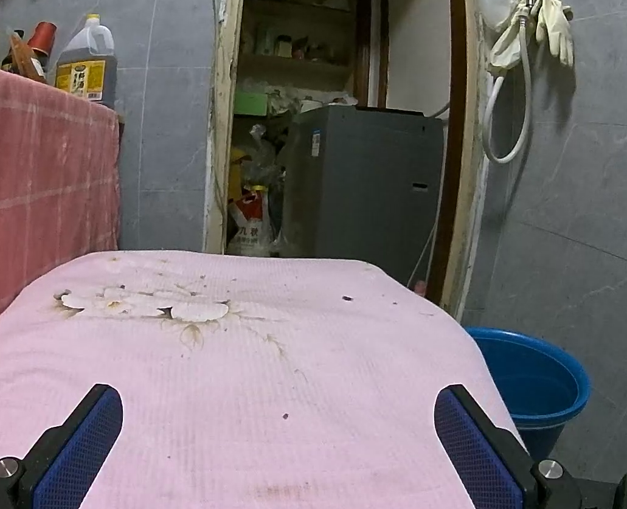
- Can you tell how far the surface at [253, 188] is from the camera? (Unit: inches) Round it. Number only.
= 72
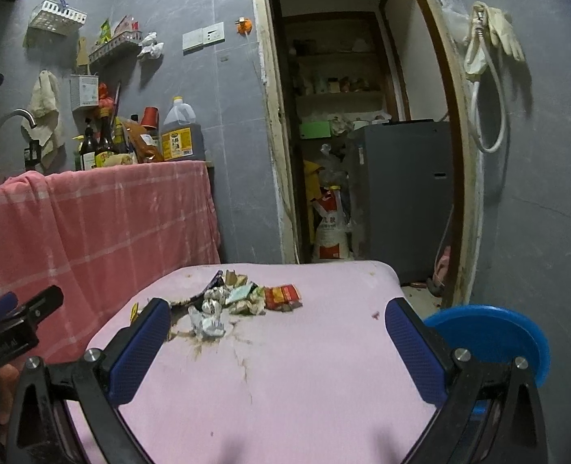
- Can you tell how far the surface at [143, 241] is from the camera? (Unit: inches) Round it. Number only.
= 18
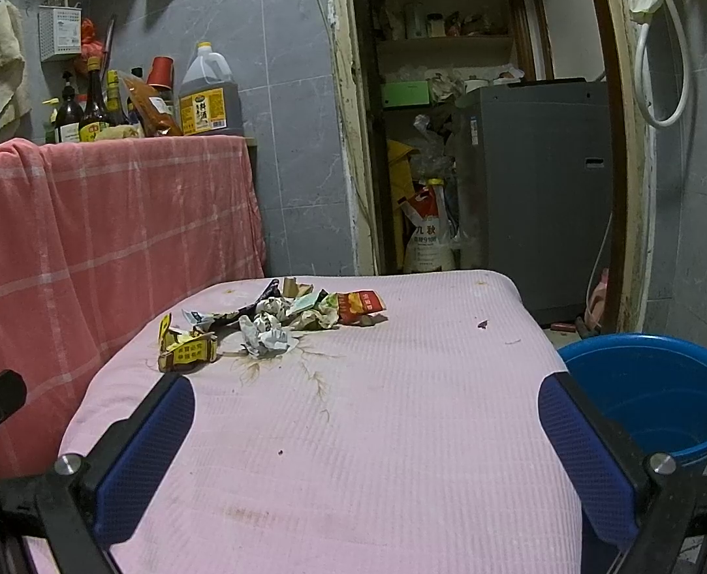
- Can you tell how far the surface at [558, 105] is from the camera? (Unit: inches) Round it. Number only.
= 42
